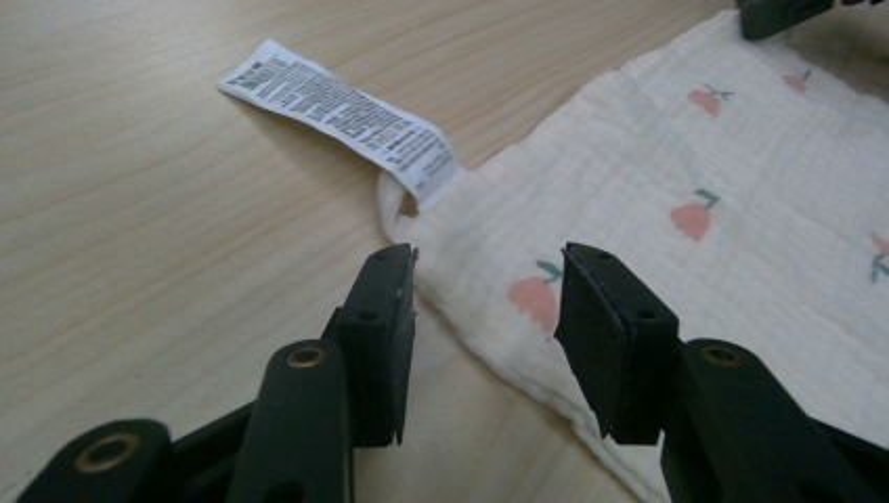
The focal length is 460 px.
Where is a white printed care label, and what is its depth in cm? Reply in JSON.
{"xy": [279, 80], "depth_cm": 16.5}
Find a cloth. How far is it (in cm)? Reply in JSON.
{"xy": [705, 168], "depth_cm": 19.4}
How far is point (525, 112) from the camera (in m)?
0.187
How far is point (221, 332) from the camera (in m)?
0.118
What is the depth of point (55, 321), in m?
0.110
